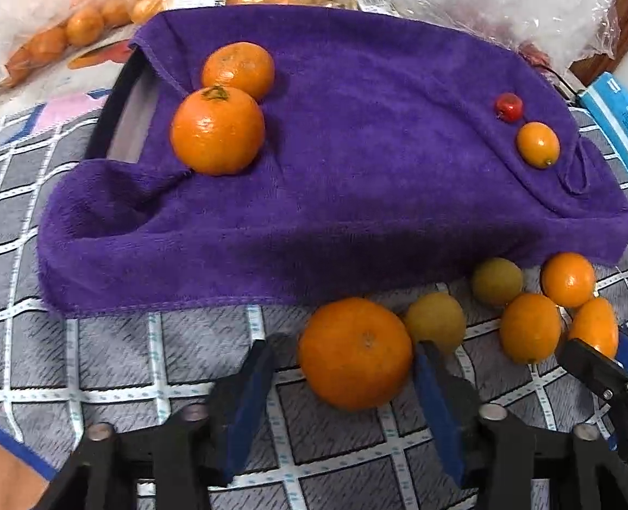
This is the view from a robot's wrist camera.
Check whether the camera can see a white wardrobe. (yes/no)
no

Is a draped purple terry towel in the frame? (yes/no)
yes

